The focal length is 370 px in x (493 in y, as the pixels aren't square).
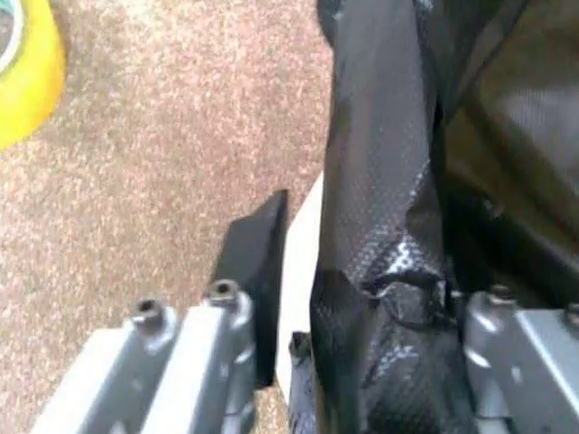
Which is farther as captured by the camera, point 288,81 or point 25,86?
point 288,81

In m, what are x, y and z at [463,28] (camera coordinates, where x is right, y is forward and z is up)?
(0.058, 0.120, 0.047)

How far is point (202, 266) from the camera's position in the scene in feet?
1.03

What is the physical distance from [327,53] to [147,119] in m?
0.19

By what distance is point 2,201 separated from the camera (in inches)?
11.23

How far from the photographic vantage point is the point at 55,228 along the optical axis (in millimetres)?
291

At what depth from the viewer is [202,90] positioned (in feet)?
1.14

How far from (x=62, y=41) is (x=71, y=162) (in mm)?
81

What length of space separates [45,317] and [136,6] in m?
0.21

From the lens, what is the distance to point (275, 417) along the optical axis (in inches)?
12.50

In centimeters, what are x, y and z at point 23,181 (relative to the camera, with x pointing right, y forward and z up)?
(-20.5, 29.2, 2.1)

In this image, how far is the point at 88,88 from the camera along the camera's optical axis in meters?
0.32

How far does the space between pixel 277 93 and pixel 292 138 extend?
0.04 metres

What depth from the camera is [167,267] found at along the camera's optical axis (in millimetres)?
307

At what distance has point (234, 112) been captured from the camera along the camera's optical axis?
352 millimetres

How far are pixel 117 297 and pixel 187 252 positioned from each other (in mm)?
59

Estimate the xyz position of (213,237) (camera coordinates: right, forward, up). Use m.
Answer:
(-0.065, 0.323, -0.014)

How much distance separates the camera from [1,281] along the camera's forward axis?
0.902 ft

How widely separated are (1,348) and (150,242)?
0.366 ft
